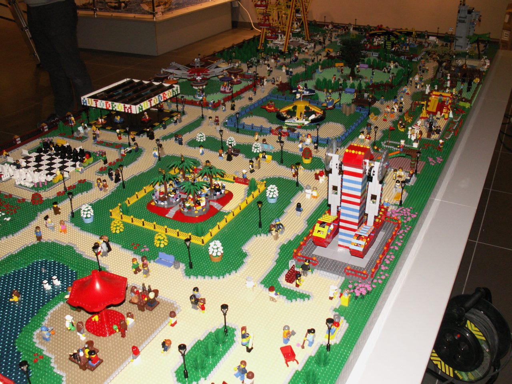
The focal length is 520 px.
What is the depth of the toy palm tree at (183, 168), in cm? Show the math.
Endpoints: (197, 161), (182, 178)
Real span ≈ 7.3 cm
Span in the image = √((197 − 182)² + (178 − 161)²) = 23 px
Depth = focal length × real span / span in the image = 520 × 7.3 / 23 = 165.0 cm
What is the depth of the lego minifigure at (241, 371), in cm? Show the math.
Endpoints: (244, 360), (238, 378)
Real span ≈ 3.8 cm
Span in the image = √((244 − 238)² + (378 − 360)²) = 19 px
Depth = focal length × real span / span in the image = 520 × 3.8 / 19 = 104.0 cm
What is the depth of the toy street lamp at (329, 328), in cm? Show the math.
Endpoints: (330, 317), (326, 351)
Real span ≈ 6.7 cm
Span in the image = √((330 − 326)² + (351 − 317)²) = 34 px
Depth = focal length × real span / span in the image = 520 × 6.7 / 34 = 102.5 cm
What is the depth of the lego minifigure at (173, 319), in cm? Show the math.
Endpoints: (173, 310), (172, 326)
Real span ≈ 3.5 cm
Span in the image = √((173 − 172)² + (326 − 310)²) = 16 px
Depth = focal length × real span / span in the image = 520 × 3.5 / 16 = 113.8 cm
